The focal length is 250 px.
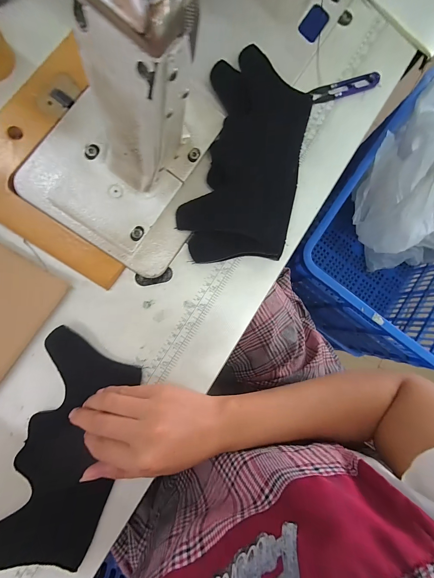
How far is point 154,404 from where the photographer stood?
232 mm

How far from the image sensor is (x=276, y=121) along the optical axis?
0.311 metres

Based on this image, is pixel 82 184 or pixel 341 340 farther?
pixel 341 340

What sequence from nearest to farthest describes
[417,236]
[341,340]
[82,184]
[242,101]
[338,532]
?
1. [338,532]
2. [82,184]
3. [242,101]
4. [417,236]
5. [341,340]

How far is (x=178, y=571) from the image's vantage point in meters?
0.194

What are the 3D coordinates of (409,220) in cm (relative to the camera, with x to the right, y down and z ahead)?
(39.3, -13.9, 51.6)

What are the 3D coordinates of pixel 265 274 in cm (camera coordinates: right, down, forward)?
(5.7, -1.8, 30.2)

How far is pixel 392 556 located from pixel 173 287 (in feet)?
0.844

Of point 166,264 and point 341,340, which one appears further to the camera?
point 341,340

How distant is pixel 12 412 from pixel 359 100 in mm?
551

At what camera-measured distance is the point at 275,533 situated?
17.3cm

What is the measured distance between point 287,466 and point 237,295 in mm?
169

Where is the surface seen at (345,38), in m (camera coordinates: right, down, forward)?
(0.173, -0.338, 0.342)

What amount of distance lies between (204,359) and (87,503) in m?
0.183

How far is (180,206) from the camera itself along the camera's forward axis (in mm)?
289

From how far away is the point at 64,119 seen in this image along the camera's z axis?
0.263m

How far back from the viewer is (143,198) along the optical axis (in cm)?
27.6

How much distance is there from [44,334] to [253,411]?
0.762ft

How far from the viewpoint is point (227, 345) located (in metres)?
0.288

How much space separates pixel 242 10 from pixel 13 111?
290mm

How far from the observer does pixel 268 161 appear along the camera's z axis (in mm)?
310

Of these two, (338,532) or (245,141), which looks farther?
(245,141)

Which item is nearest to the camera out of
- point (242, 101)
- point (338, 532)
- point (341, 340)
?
point (338, 532)
